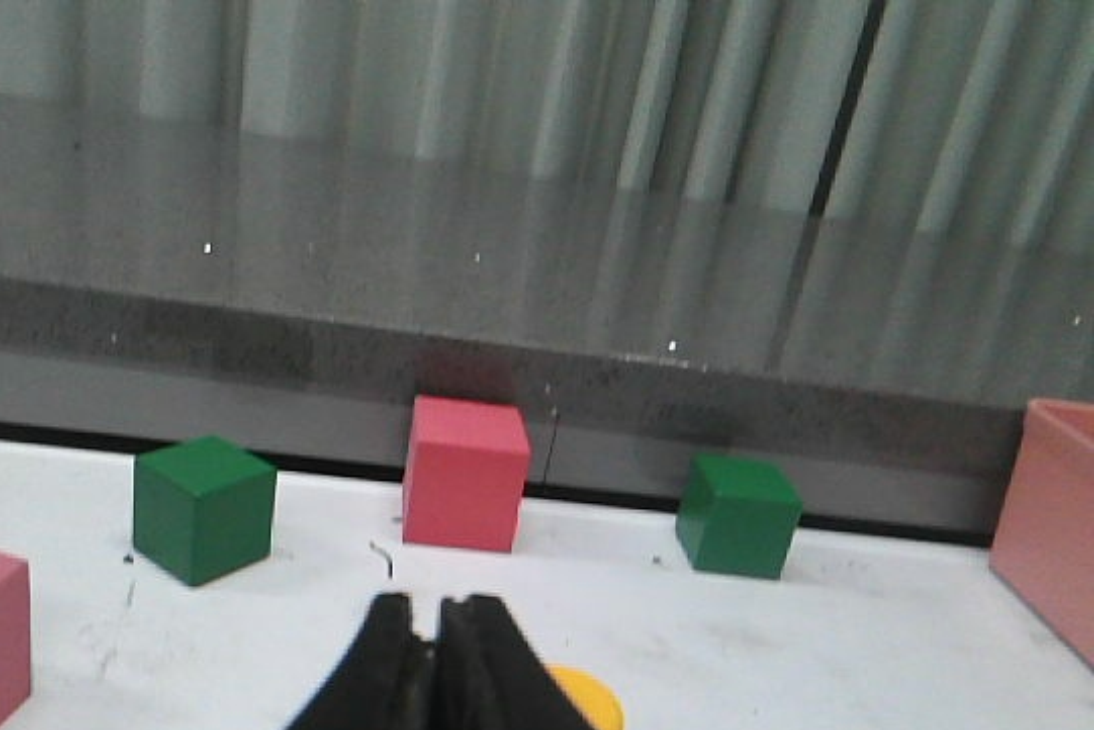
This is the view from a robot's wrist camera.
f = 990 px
> Left or right: which way does the pink bin at pixel column 1042, row 555 travel to reach the green cube at pixel column 201, row 494 in this shot?
left
> Does the green cube at pixel column 201, row 494 come in narrower than 10cm?
yes
